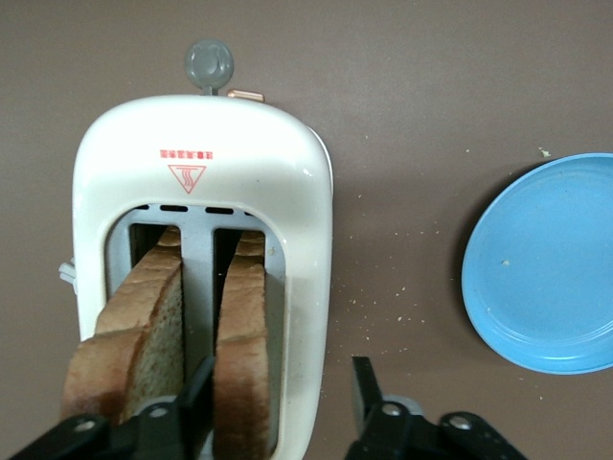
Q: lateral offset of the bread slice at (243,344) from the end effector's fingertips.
left: 1.3 cm

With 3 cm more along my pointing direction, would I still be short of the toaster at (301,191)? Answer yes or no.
no

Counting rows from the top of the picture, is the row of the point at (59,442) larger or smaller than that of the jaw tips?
larger

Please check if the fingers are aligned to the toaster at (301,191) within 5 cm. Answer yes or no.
no

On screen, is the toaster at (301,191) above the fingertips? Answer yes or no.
yes

